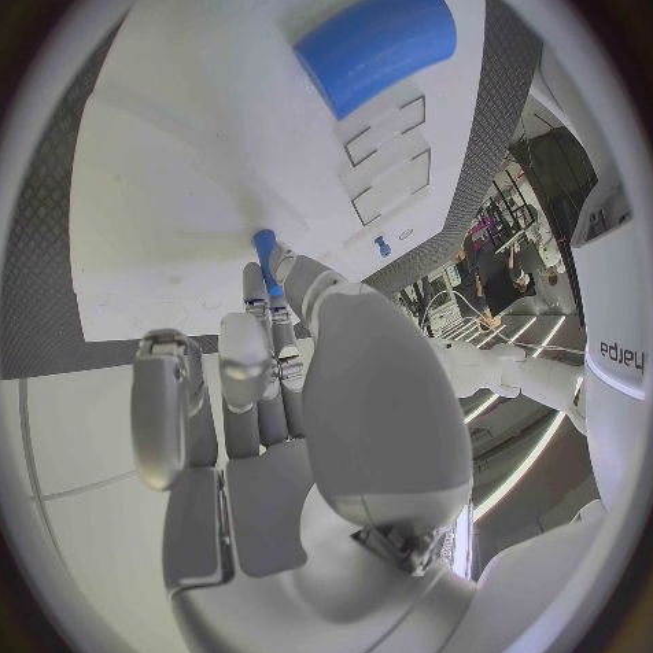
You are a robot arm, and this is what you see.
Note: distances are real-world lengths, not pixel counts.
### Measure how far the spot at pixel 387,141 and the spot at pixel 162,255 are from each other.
16.8 centimeters

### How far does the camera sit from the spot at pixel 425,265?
48.7 centimeters

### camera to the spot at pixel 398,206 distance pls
17.5 centimeters

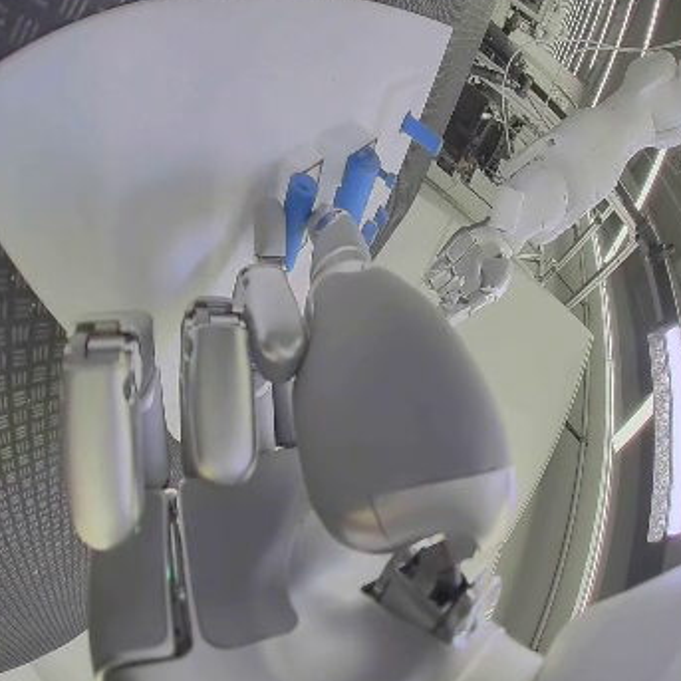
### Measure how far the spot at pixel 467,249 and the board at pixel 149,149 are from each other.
38.9 centimeters

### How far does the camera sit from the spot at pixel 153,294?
9.4 centimeters

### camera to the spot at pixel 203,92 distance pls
6.2 centimeters

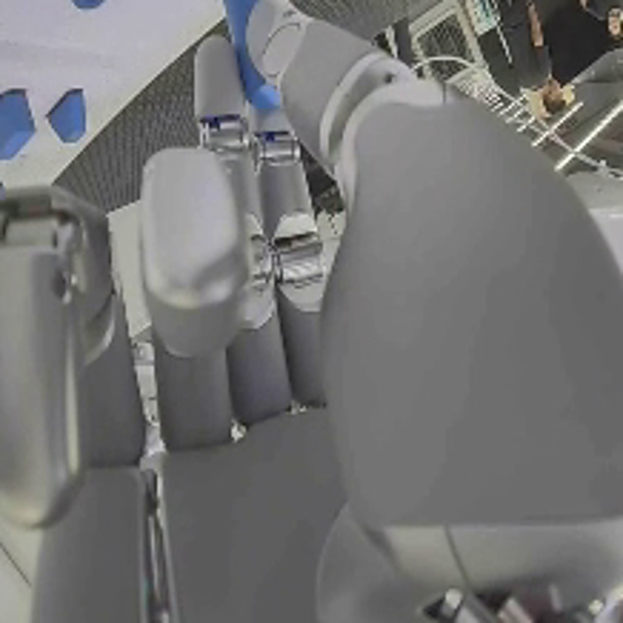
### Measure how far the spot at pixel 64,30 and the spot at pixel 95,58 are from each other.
3.6 centimeters

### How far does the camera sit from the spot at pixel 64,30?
12.1 centimeters

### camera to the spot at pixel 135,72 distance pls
19.9 centimeters

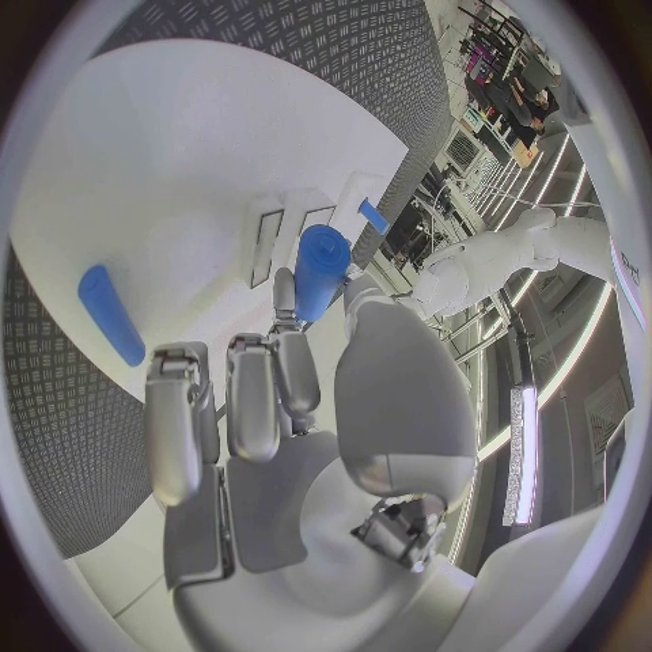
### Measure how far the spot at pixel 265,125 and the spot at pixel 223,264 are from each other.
7.5 centimeters

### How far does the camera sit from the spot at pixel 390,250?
179.1 centimeters

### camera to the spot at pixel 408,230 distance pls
158.2 centimeters

